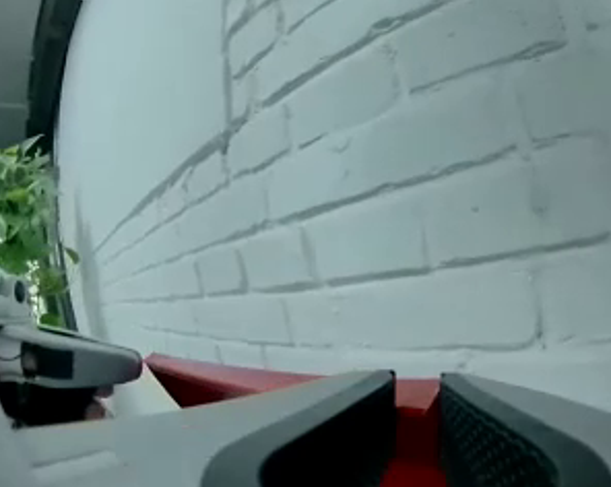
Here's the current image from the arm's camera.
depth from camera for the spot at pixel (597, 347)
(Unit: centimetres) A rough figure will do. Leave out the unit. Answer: 13
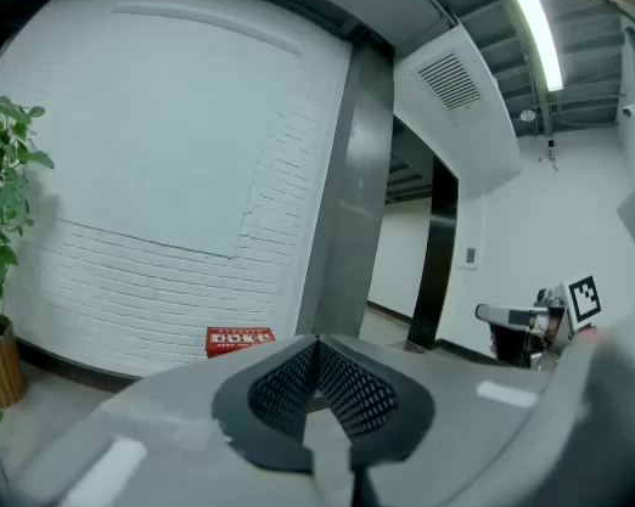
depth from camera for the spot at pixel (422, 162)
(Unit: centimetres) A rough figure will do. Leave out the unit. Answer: 215
